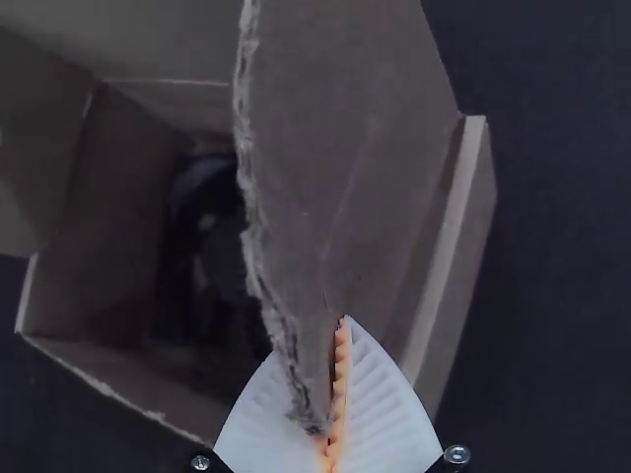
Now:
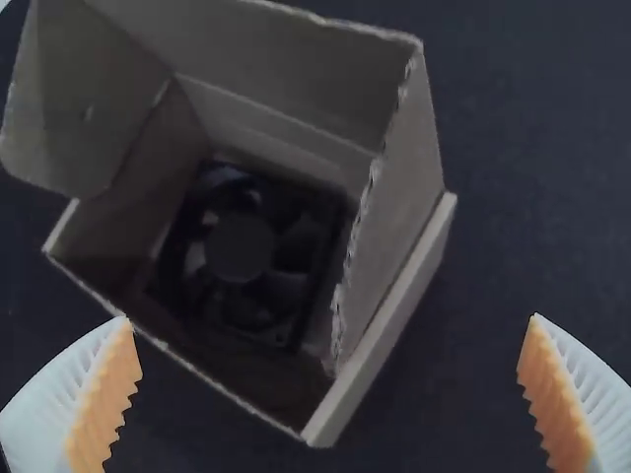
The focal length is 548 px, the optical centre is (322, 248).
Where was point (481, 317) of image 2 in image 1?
[566, 264]
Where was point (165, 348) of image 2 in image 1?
[163, 419]
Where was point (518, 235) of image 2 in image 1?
[585, 144]
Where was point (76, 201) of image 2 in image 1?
[35, 257]
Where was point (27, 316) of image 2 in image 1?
[52, 381]
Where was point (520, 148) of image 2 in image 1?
[557, 34]
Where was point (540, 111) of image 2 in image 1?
out of view
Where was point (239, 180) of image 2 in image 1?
[224, 168]
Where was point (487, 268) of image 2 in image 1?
[559, 197]
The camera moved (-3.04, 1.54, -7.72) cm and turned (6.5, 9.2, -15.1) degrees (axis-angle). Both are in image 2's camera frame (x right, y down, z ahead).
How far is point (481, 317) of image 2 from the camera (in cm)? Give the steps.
In image 1: (566, 264)
Lens distortion: too large to triangulate
Depth by eye: about 31.3 cm
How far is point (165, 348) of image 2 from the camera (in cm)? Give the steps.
In image 1: (163, 419)
Lens distortion: too large to triangulate
Depth by eye: about 24.3 cm
